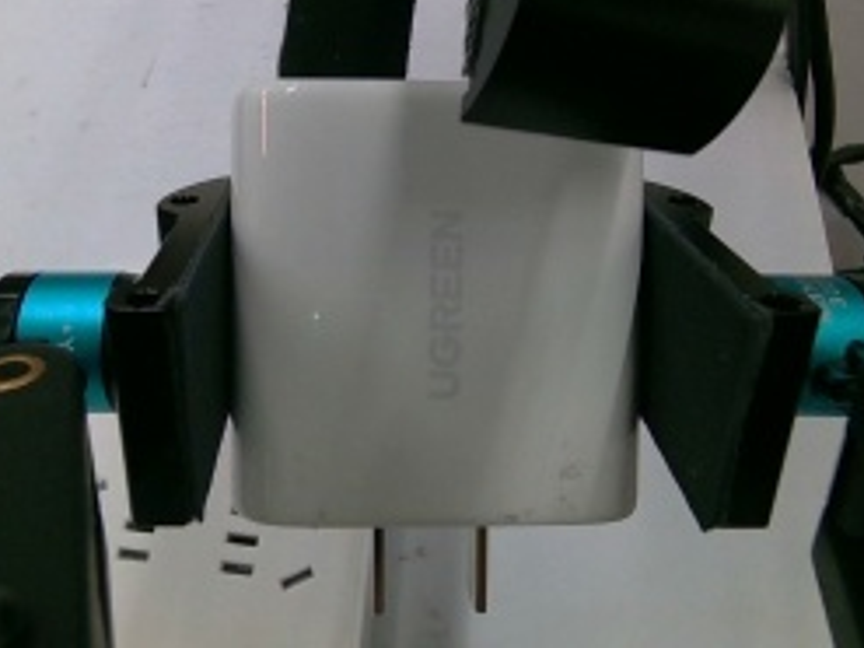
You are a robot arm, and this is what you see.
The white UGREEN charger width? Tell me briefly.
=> About 45 mm, judging by the image.
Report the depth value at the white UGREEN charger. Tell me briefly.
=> Roughly 87 mm from the viewpoint.
